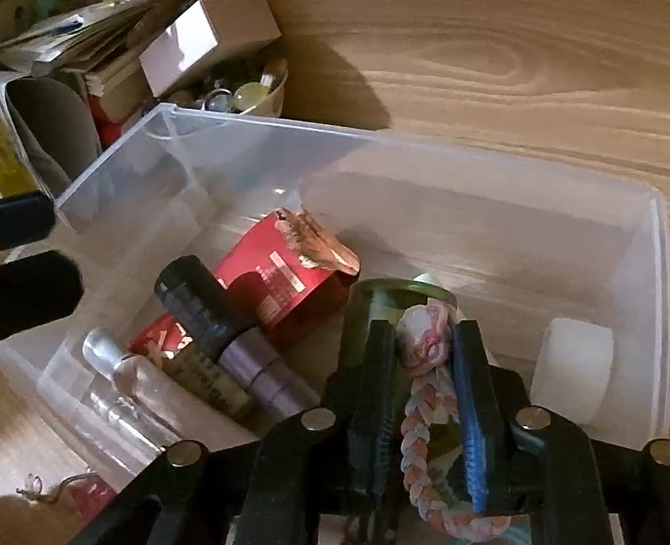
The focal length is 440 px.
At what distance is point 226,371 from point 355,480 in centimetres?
10.9

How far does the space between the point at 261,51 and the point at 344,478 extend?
28.1 cm

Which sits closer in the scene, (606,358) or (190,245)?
(606,358)

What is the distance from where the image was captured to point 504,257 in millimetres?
188

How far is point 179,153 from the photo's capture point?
245 millimetres

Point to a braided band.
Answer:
(420, 431)

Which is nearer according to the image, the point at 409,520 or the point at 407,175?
the point at 409,520

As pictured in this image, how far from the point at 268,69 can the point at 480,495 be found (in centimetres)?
26.7

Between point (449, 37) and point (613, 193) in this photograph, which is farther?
point (449, 37)

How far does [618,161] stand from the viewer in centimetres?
23.7

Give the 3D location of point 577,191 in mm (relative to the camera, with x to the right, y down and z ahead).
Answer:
(90, -29, 143)

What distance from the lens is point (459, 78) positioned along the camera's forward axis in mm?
251

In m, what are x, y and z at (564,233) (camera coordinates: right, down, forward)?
(0.094, -0.015, 0.162)

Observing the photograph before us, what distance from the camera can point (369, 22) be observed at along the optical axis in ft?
0.81

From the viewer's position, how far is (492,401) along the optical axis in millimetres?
82

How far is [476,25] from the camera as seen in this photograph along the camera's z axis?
0.717 ft

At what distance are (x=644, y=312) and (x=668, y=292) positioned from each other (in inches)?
0.50

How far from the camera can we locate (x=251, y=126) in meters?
0.20
